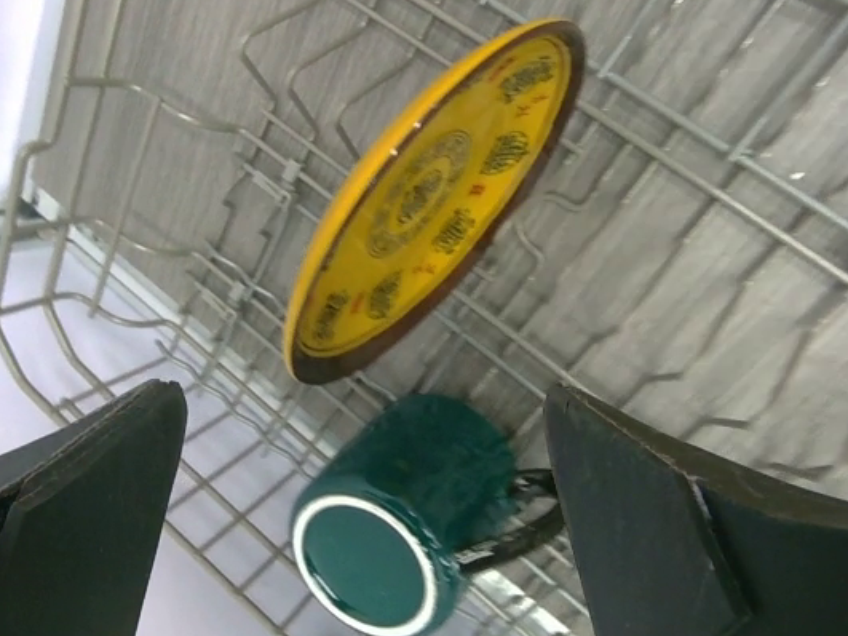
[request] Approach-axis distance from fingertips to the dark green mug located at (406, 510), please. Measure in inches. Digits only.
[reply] 0.8
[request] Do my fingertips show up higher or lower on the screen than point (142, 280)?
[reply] lower
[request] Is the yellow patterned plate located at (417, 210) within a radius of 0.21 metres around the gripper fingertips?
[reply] yes
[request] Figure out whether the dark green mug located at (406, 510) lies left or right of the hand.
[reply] right
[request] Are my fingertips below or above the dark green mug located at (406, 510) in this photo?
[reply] above
